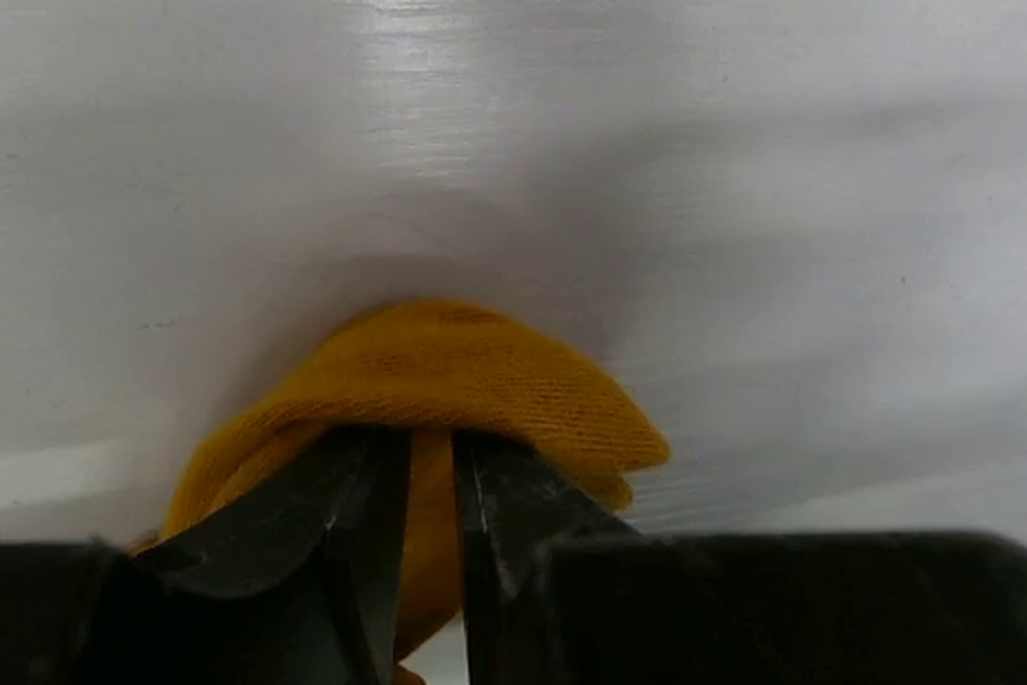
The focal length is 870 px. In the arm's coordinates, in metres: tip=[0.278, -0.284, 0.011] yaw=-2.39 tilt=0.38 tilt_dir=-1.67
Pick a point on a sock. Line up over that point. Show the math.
Sock: pixel (433, 372)
Going straight down, the gripper lands at: (427, 389)
Offset right in the picture ≈ -0.003 m
Offset up in the picture ≈ 0.019 m
Picture right, in the arm's axes = (cos(yaw), sin(yaw)) = (cos(-2.39), sin(-2.39)) = (-0.731, -0.683)
Picture up, in the arm's axes = (-sin(yaw), cos(yaw)) = (0.683, -0.731)
Move = offset right × picture right + offset up × picture up = -0.003 × (-0.731, -0.683) + 0.019 × (0.683, -0.731) = (0.015, -0.012) m
Goal = tip + move = (0.278, -0.284) + (0.015, -0.012) = (0.293, -0.296) m
Length of the move = √(0.015² + (-0.012)²) = 0.019 m
Lined up before the move (within 0.02 m)? 0.019 < 0.02, so yes
